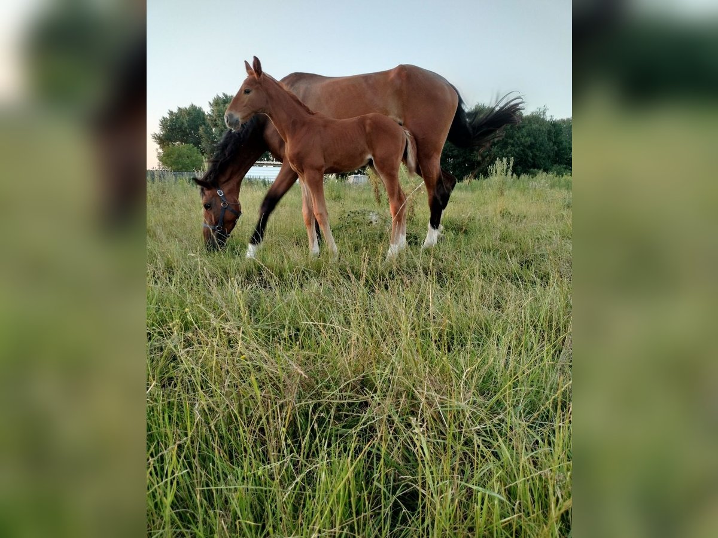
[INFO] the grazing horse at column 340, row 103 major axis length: 2.92 m
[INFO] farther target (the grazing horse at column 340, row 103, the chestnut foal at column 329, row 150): the grazing horse
